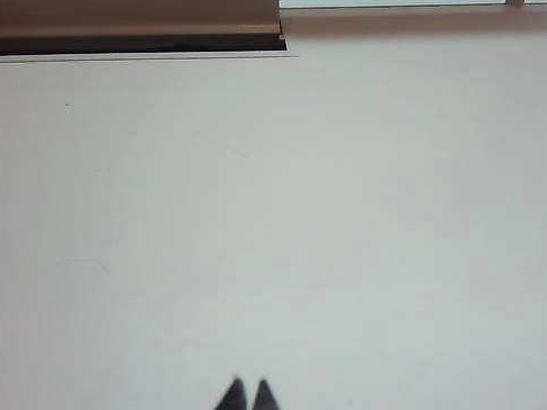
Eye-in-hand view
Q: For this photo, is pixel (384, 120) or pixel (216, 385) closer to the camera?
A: pixel (216, 385)
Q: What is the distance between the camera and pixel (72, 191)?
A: 13.5 in
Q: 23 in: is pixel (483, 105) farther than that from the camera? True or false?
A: false
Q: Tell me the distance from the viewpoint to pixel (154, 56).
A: 20.6 in
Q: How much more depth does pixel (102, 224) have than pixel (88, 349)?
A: 2.8 in
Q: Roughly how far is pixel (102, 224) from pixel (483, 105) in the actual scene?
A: 12.8 in
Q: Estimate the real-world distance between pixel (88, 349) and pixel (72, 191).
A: 5.2 in
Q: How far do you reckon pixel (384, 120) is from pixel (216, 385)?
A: 10.5 in
